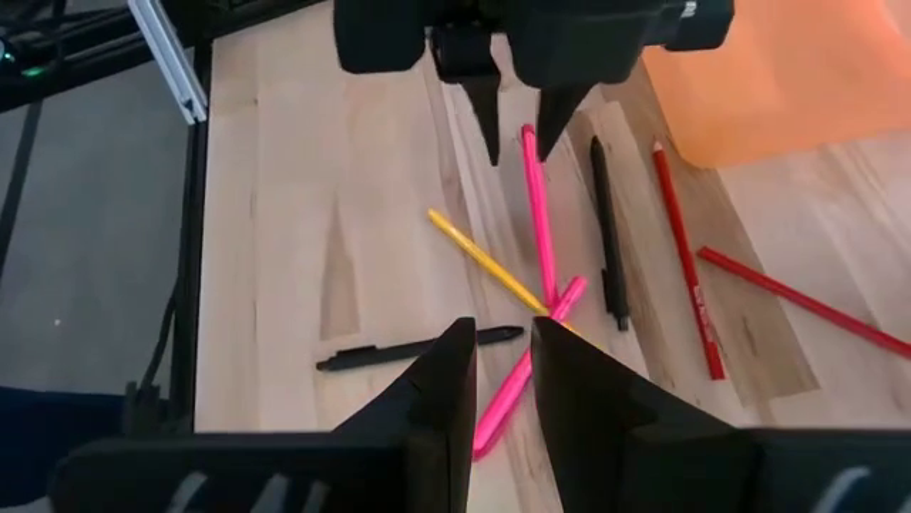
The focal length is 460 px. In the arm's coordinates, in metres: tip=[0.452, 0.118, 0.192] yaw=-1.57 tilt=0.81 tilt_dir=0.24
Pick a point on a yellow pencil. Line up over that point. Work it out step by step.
Yellow pencil: at (437, 220)
Going straight down, the gripper lands at: (558, 413)
Offset right in the image: about -0.078 m
Offset up in the image: about 0.139 m
Image right, in the arm's axes = (cos(yaw), sin(yaw)) = (cos(-1.57), sin(-1.57)) = (0.001, -1.000)
Image up, in the arm's axes = (-sin(yaw), cos(yaw)) = (1.000, 0.001)
Move = offset right * image right + offset up * image up = -0.078 * (0.001, -1.000) + 0.139 * (1.000, 0.001) = (0.139, 0.078) m
New position = tip + move = (0.452, 0.118) + (0.139, 0.078) = (0.591, 0.196) m
Distance to move = sqrt(0.139^2 + 0.078^2) = 0.159 m
Already lined up (within 0.02 m)? 0.159 >= 0.02, so no
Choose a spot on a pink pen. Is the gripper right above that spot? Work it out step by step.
Pink pen: at (538, 240)
Going straight down, the gripper lands at: (558, 413)
Offset right in the image: about -0.004 m
Offset up in the image: about 0.116 m
Image right, in the arm's axes = (cos(yaw), sin(yaw)) = (cos(-1.57), sin(-1.57)) = (0.001, -1.000)
Image up, in the arm's axes = (-sin(yaw), cos(yaw)) = (1.000, 0.001)
Move = offset right * image right + offset up * image up = -0.004 * (0.001, -1.000) + 0.116 * (1.000, 0.001) = (0.116, 0.004) m
New position = tip + move = (0.452, 0.118) + (0.116, 0.004) = (0.568, 0.122) m
Distance to move = sqrt(0.116^2 + 0.004^2) = 0.116 m
Lined up (within 0.02 m)? 0.116 >= 0.02, so no
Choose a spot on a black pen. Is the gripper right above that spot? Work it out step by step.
Black pen: at (612, 272)
Going straight down, the gripper lands at: (558, 413)
Offset right in the image: about 0.043 m
Offset up in the image: about 0.088 m
Image right, in the arm's axes = (cos(yaw), sin(yaw)) = (cos(-1.57), sin(-1.57)) = (0.001, -1.000)
Image up, in the arm's axes = (-sin(yaw), cos(yaw)) = (1.000, 0.001)
Move = offset right * image right + offset up * image up = 0.043 * (0.001, -1.000) + 0.088 * (1.000, 0.001) = (0.088, -0.043) m
New position = tip + move = (0.452, 0.118) + (0.088, -0.043) = (0.540, 0.075) m
Distance to move = sqrt(0.088^2 + (-0.043)^2) = 0.098 m
Lined up (within 0.02 m)? 0.098 >= 0.02, so no
